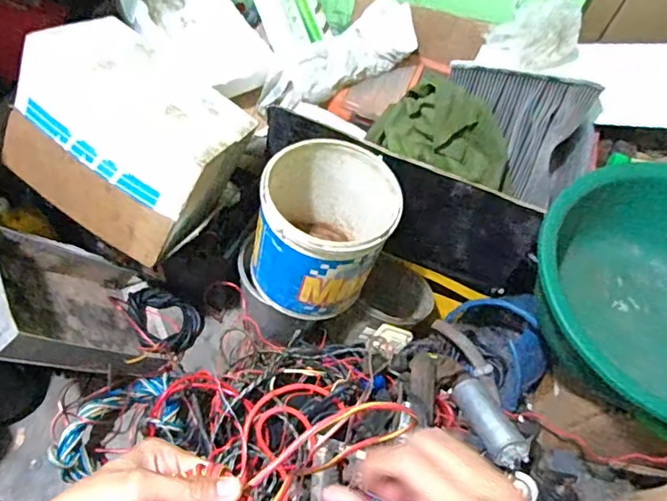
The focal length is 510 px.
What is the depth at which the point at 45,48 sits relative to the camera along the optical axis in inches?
23.96

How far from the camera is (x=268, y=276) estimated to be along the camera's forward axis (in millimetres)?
755

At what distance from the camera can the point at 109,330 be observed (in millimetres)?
826

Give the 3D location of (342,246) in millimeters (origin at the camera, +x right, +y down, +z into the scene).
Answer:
(5, -2, 642)

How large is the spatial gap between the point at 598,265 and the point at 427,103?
0.348 metres

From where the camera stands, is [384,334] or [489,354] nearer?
[384,334]

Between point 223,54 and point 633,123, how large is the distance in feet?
2.105

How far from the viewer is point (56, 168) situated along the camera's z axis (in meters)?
0.684

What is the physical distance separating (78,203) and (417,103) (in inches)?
20.24

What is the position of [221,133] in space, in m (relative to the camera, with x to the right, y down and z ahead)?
(-0.154, -0.153, 0.690)

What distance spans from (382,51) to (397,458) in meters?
0.860

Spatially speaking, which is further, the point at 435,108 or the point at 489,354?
the point at 489,354

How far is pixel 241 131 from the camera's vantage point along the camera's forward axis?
722 mm

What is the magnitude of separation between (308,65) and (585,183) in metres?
0.449

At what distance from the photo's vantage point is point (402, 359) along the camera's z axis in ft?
2.712

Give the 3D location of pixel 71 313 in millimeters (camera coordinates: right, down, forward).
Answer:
(-432, 103, 779)

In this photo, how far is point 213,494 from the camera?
10.70 inches

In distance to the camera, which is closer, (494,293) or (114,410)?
(114,410)

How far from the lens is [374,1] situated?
0.989 meters

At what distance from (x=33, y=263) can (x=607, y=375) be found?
0.792 metres

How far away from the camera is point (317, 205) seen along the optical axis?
2.712ft
